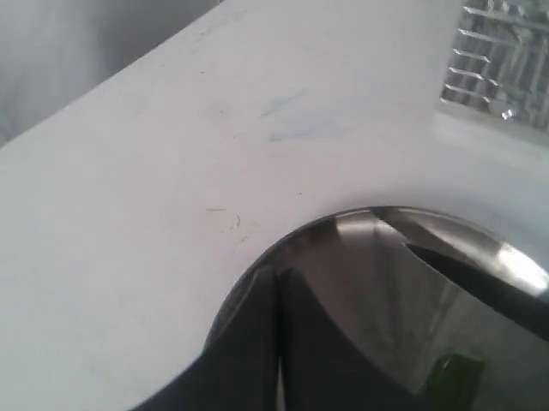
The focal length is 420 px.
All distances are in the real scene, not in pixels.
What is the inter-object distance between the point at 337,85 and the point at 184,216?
198 millimetres

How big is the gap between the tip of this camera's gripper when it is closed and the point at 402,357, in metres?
0.21

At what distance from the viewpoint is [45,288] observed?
363mm

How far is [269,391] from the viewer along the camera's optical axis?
0.211 ft

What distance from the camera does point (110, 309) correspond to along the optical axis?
346 millimetres

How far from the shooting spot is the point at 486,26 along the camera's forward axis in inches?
17.62

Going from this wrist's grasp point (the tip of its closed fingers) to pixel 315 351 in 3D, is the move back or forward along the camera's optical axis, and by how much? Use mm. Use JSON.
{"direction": "back", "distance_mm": 44}

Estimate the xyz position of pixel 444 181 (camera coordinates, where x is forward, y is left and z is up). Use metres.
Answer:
(0.351, -0.142, 0.004)

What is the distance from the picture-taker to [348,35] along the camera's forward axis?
1.530ft

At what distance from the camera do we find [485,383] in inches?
11.02

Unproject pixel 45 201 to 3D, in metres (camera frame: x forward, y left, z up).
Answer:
(0.419, 0.225, -0.015)

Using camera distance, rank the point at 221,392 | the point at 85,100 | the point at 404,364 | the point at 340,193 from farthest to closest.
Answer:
1. the point at 85,100
2. the point at 340,193
3. the point at 404,364
4. the point at 221,392

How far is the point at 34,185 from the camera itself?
43.2 centimetres

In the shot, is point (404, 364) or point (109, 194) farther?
point (109, 194)

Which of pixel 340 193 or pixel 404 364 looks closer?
pixel 404 364

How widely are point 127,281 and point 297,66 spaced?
270 millimetres

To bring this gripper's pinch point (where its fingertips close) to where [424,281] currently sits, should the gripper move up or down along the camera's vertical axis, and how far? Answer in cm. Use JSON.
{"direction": "down", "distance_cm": 3.8}

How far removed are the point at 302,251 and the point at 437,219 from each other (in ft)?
0.35

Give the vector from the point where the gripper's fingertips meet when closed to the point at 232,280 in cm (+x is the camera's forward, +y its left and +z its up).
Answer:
(22.4, 3.5, -4.5)

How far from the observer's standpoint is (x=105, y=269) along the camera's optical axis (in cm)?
36.8

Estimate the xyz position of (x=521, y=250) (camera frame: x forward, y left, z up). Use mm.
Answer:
(312, -181, -47)

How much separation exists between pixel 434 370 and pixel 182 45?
42.5 cm

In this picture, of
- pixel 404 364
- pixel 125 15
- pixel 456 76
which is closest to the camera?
pixel 404 364

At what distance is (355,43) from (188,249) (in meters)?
0.28

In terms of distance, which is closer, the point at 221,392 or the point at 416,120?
the point at 221,392

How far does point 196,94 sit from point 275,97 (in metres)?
0.09

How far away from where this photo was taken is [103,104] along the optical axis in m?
0.48
